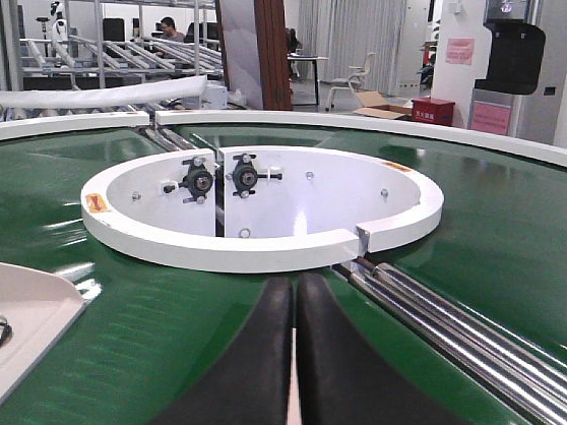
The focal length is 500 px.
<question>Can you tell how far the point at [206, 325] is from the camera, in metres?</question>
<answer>about 0.557 metres</answer>
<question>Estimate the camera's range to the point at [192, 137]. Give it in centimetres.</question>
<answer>about 147.0 centimetres</answer>
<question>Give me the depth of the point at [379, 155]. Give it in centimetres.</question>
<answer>about 135.2 centimetres</answer>
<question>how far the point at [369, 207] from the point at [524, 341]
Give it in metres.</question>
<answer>about 0.582 metres</answer>
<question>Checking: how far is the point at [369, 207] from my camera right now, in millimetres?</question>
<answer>about 1110 millimetres</answer>
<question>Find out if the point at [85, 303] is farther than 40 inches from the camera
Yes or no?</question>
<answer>no</answer>
